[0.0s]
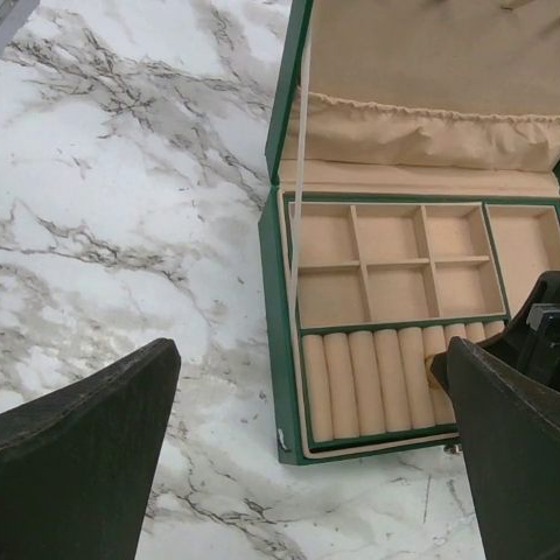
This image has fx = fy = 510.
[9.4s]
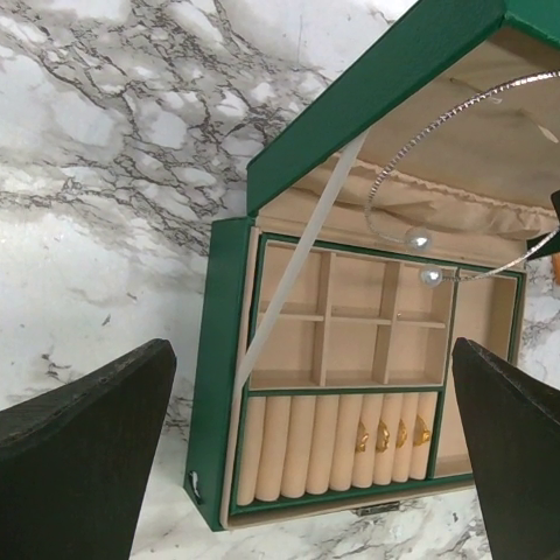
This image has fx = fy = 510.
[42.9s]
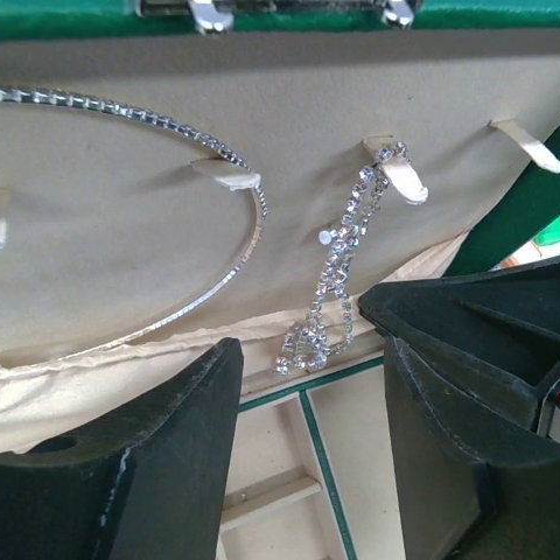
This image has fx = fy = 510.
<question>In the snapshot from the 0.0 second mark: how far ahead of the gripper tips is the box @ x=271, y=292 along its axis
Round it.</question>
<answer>0.13 metres</answer>
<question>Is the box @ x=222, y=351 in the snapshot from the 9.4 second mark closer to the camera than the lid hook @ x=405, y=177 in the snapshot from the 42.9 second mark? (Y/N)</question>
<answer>N</answer>
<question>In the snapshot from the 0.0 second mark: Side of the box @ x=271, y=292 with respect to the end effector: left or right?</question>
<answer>left</answer>
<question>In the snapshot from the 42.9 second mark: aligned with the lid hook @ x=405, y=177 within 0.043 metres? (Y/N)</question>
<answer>N</answer>
